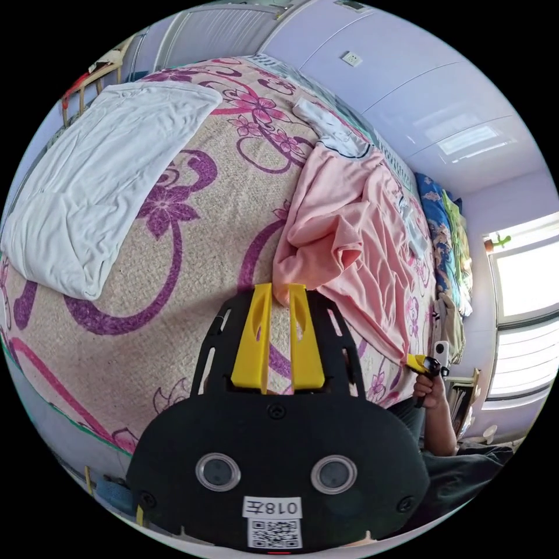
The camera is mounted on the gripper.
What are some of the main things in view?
Clothes, a patterned bed cover, a gripper, a window

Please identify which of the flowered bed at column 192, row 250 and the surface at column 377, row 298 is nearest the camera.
The flowered bed at column 192, row 250

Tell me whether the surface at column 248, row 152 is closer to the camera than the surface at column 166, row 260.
No

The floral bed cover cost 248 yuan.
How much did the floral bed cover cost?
The floral bed cover cost 248 yuan.

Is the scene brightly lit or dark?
It is brightly lit, with daylight coming through the window.

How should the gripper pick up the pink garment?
Pinch a loose fold gently and lift slowly

